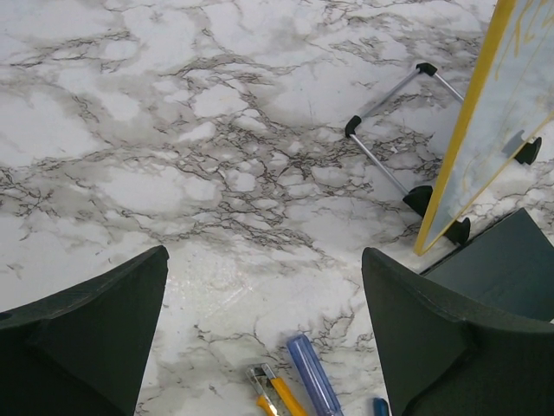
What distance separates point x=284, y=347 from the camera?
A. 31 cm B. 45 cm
A.
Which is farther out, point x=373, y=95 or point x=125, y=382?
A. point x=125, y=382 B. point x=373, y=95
B.
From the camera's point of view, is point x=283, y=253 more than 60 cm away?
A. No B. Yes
A.
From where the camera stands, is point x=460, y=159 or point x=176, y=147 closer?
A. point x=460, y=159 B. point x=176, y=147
A.
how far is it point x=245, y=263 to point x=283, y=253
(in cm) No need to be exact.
4 cm
